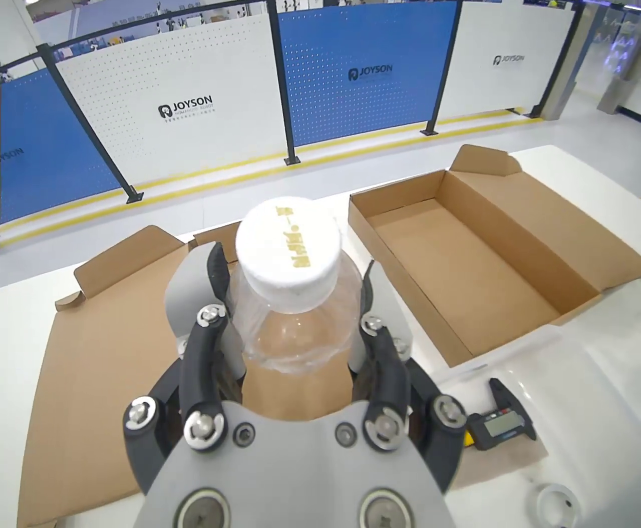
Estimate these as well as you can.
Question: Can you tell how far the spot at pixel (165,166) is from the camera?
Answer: In camera coordinates, the spot at pixel (165,166) has a depth of 2.050 m.

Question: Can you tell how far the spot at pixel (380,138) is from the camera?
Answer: In camera coordinates, the spot at pixel (380,138) has a depth of 2.414 m.

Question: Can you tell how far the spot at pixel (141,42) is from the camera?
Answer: In camera coordinates, the spot at pixel (141,42) has a depth of 1.409 m.

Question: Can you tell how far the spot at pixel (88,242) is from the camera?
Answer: In camera coordinates, the spot at pixel (88,242) has a depth of 1.776 m.

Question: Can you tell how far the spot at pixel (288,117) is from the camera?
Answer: In camera coordinates, the spot at pixel (288,117) has a depth of 2.017 m.

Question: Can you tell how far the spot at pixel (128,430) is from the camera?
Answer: In camera coordinates, the spot at pixel (128,430) has a depth of 0.064 m.

